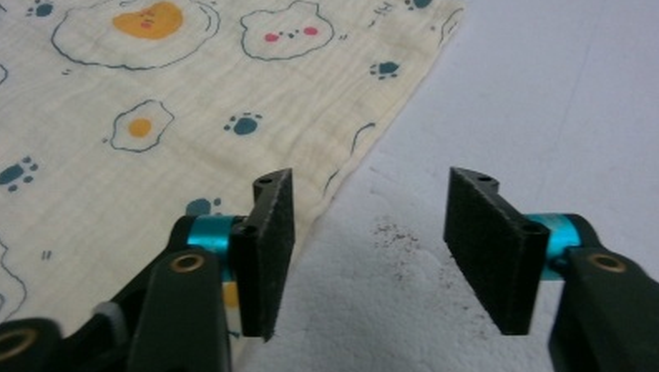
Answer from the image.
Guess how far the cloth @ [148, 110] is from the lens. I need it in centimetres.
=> 17.2 centimetres
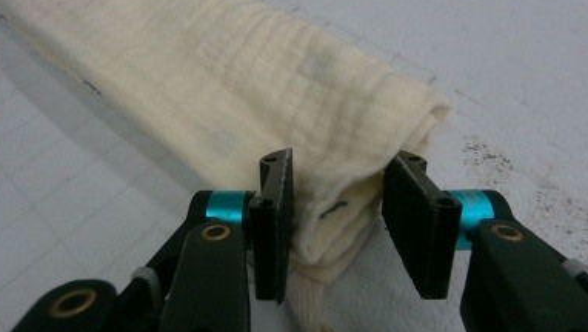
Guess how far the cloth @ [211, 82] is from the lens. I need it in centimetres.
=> 11.2 centimetres
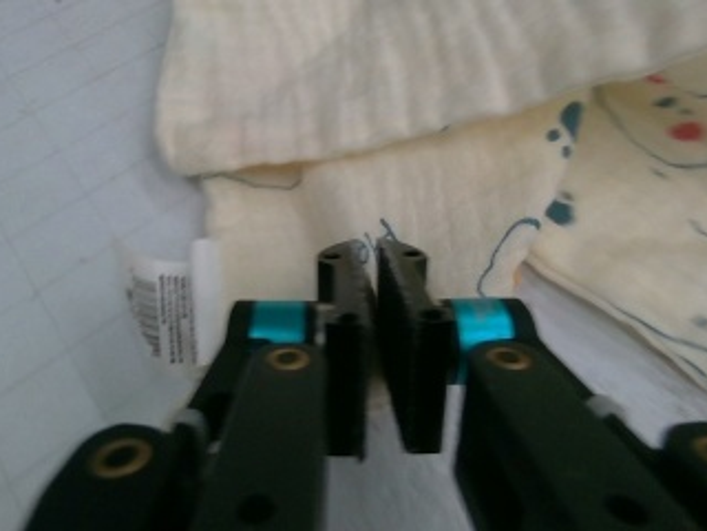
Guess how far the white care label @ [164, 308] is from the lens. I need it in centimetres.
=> 11.9 centimetres
